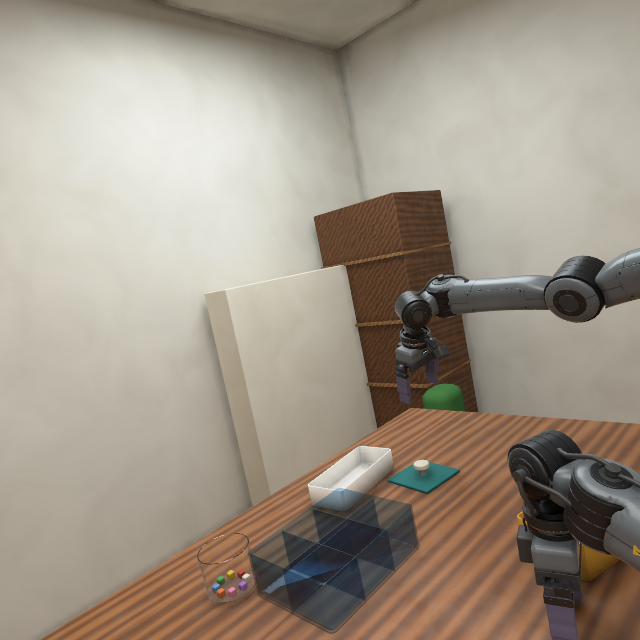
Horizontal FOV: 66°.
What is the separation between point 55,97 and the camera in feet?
7.218

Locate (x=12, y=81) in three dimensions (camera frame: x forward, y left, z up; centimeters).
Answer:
(208.1, 130.5, 101.2)

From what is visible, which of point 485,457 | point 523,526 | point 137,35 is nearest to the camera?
point 523,526

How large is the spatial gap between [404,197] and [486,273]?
2.597ft

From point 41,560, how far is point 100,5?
2.546m

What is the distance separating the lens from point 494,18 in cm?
284.0

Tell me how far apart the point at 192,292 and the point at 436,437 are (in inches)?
66.75

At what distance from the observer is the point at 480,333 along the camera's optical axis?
3.324m

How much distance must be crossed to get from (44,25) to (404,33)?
214.6 centimetres

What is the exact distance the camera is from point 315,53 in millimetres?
3455

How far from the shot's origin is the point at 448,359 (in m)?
3.111

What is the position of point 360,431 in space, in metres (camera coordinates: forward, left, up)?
(3.146, -0.260, -0.715)

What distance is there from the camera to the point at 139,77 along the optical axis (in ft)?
8.184

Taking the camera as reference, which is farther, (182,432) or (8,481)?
(182,432)

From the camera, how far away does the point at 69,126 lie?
2.235m

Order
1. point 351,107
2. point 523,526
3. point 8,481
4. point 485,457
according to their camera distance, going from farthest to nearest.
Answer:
point 351,107, point 8,481, point 485,457, point 523,526

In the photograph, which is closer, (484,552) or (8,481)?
(484,552)

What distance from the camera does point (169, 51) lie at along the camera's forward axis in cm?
262.7

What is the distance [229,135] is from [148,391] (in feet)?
5.041

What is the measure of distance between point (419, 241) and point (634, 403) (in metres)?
1.524

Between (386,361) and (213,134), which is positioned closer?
(213,134)

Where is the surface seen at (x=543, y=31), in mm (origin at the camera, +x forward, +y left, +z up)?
(2686, -1224, 1580)

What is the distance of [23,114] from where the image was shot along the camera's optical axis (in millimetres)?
2103
